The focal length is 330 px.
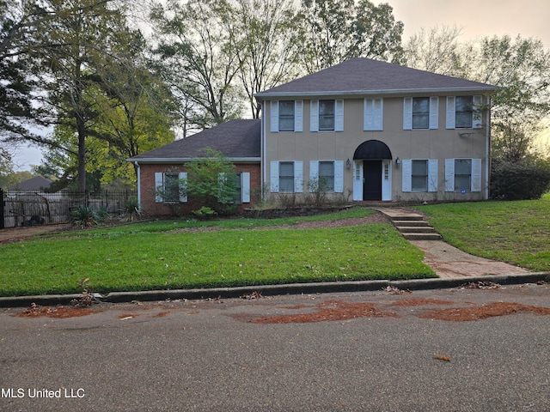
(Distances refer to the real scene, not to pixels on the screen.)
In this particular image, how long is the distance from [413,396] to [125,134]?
29050 millimetres

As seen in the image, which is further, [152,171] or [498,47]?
[498,47]

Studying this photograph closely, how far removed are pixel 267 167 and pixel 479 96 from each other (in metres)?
10.6

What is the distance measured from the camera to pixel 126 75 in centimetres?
1266

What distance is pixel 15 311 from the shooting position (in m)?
5.06

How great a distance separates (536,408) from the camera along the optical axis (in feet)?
7.39

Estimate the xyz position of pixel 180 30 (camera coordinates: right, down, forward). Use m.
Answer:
(-8.17, -15.26, 28.78)

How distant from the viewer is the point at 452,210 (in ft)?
39.8

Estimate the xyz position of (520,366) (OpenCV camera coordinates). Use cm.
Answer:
(210, 137, 283)

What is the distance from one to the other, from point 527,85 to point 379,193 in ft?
28.7

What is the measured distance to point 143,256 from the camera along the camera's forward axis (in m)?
7.34

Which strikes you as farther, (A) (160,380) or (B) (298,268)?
(B) (298,268)

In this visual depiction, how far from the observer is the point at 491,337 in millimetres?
3416

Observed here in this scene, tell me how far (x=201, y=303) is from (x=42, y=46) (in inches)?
461

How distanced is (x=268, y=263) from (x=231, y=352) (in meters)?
3.30

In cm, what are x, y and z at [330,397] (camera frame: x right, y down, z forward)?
(41, 142, 245)

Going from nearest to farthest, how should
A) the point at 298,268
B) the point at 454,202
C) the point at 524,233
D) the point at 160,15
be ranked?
the point at 298,268 → the point at 524,233 → the point at 454,202 → the point at 160,15

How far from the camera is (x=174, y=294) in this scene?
5.41 m

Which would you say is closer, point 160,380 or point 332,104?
point 160,380

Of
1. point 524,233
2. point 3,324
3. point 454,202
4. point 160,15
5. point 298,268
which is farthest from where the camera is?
point 160,15

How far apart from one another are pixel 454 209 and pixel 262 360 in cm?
1167

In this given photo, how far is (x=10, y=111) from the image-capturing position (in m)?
17.7

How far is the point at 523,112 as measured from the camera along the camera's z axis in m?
18.4
